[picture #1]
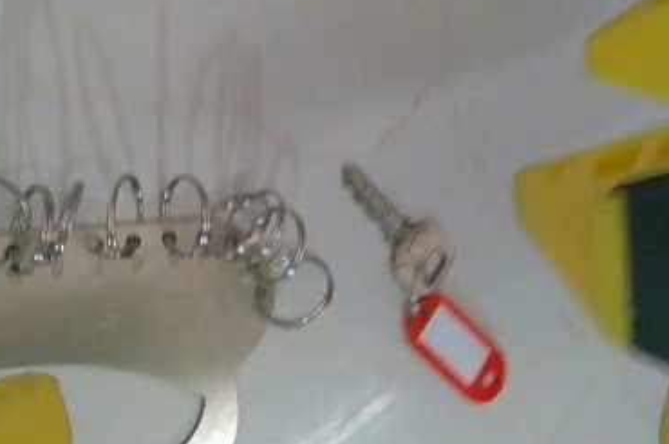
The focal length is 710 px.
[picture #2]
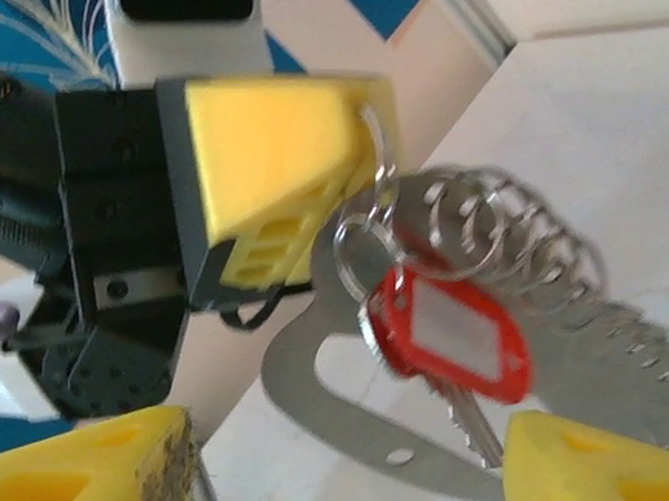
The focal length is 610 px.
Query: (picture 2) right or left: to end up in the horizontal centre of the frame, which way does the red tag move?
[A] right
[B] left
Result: B
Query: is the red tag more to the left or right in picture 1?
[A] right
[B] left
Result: A
